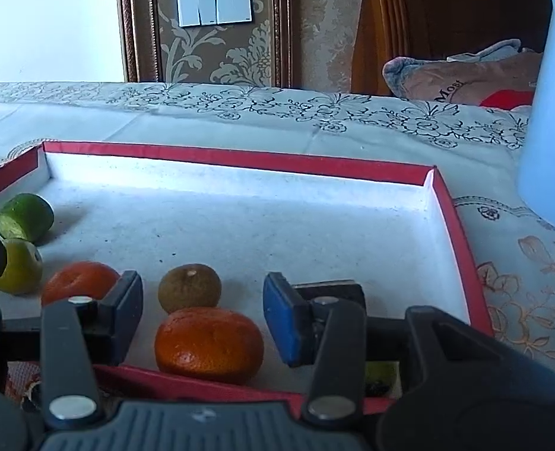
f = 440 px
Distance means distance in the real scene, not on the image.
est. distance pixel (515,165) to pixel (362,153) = 6 in
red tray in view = yes
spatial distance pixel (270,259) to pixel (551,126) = 10 in
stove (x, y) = no stove in this image
